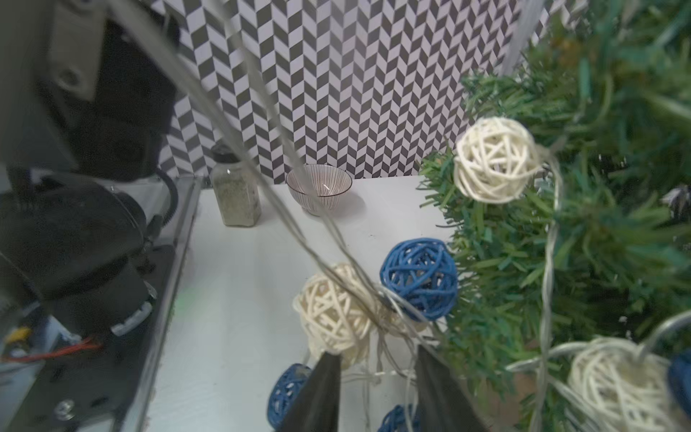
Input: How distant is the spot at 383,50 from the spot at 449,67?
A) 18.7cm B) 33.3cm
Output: A)
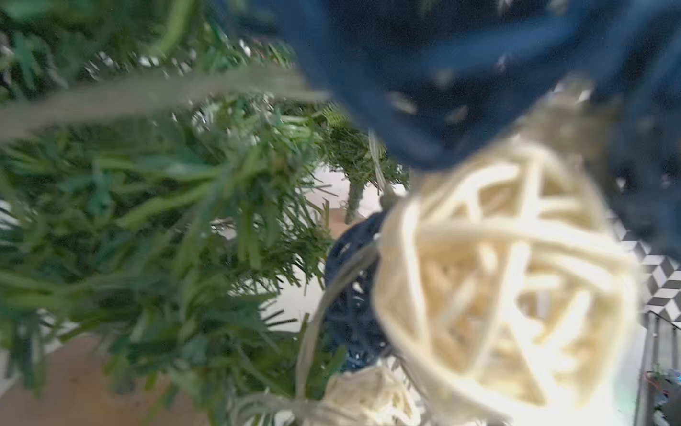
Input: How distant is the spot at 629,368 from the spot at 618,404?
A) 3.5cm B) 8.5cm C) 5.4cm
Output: B)
